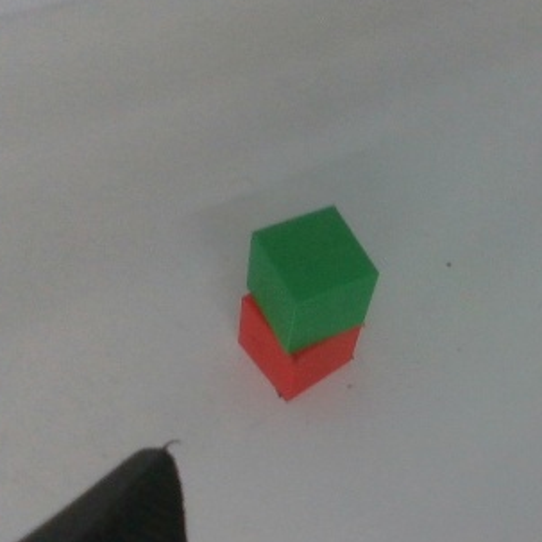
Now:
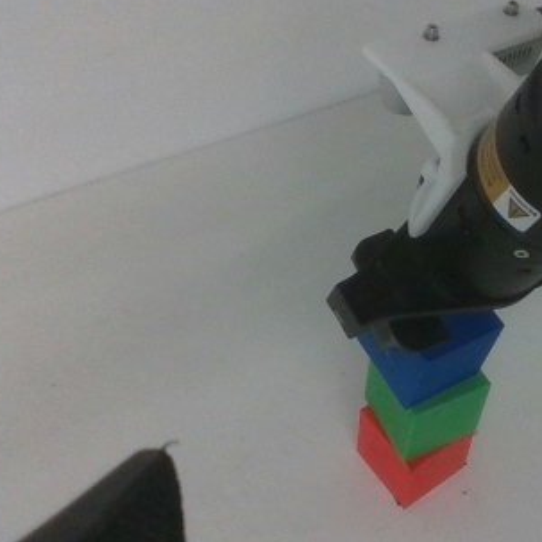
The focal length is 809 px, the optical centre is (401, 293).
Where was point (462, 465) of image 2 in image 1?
[348, 359]
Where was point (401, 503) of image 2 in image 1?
[283, 396]
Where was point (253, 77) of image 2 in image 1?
out of view
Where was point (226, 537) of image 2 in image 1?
[92, 426]
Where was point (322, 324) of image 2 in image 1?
[207, 207]
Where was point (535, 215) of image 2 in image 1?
moved
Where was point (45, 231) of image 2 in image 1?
out of view
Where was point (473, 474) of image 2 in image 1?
[359, 369]
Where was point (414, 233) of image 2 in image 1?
moved
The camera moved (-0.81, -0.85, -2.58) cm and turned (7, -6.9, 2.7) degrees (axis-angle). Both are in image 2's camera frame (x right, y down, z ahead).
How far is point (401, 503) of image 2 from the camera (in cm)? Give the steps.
Match in image 1: (283, 396)
Lens distortion: small
With the camera's turn undone = (283, 396) rotated by (-7, 6.9, -2.7) degrees = (387, 500)
Shift in x = 387 − 401 = -14 px
Pixels from centre = 387 − 401 = -14 px
Depth = (focal length × move right − pixels from centre × move ahead) / shift = (809 × (-0.81) − (-14) × (-2.58)) / (-14) = (-655.29 − 36.12) / (-14) = -691.41 / (-14) = 49.4 cm
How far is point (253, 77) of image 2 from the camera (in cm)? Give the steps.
Match in image 1: out of view, so can't triangulate
Estimated depth ≈ 70.4 cm
